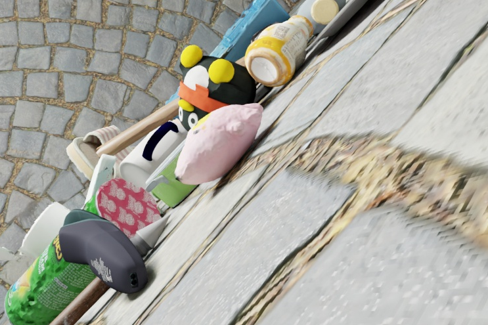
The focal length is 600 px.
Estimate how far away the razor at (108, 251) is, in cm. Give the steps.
Edge pixels: (60, 228), (147, 281)
Real span parallel to the image plane: about 8.3 cm
Span in pixels = sqrt((147 - 60)^2 + (281 - 228)^2) = 102 px
Distance = focal length * real span / span in pixels = 600 * 8.3 / 102 = 48.8 cm
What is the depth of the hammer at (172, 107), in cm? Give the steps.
Edge pixels: (97, 150), (307, 44)
Real span parallel to the image plane: about 32.6 cm
Span in pixels = sqrt((307 - 97)^2 + (150 - 44)^2) = 235 px
Distance = focal length * real span / span in pixels = 600 * 32.6 / 235 = 83.2 cm
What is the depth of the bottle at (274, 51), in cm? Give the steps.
Edge pixels: (303, 16), (257, 82)
Real span parallel to the image plane: about 9.8 cm
Span in pixels = sqrt((303 - 257)^2 + (82 - 16)^2) = 80 px
Distance = focal length * real span / span in pixels = 600 * 9.8 / 80 = 73.5 cm
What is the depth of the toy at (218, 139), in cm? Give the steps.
Edge pixels: (257, 103), (182, 183)
Real span parallel to the image plane: about 9.9 cm
Span in pixels = sqrt((257 - 182)^2 + (183 - 103)^2) = 110 px
Distance = focal length * real span / span in pixels = 600 * 9.9 / 110 = 54.0 cm
